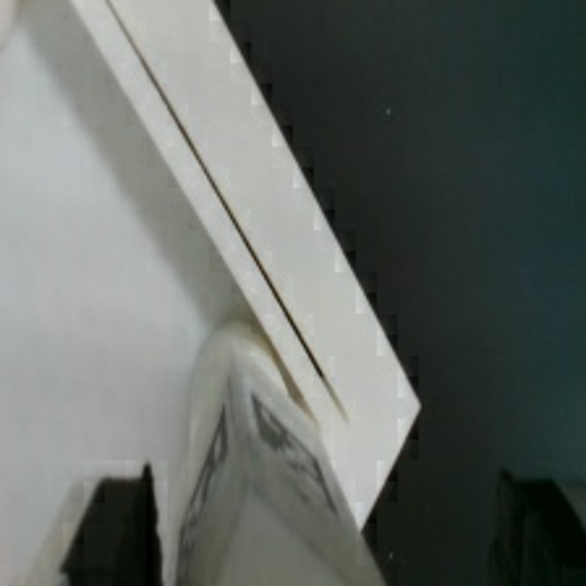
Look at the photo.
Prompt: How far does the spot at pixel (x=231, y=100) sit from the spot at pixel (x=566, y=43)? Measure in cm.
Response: Around 16.2 centimeters, point to point.

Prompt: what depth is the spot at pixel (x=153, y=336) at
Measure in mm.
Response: I'd estimate 145 millimeters.

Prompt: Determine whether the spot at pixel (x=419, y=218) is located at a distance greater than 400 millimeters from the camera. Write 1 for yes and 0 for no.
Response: 0

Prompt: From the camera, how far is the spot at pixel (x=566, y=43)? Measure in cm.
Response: Maybe 19.1 centimeters.

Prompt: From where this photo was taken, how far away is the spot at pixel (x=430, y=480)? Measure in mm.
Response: Maybe 193 millimeters.

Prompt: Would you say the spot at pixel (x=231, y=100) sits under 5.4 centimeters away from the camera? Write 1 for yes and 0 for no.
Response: 0

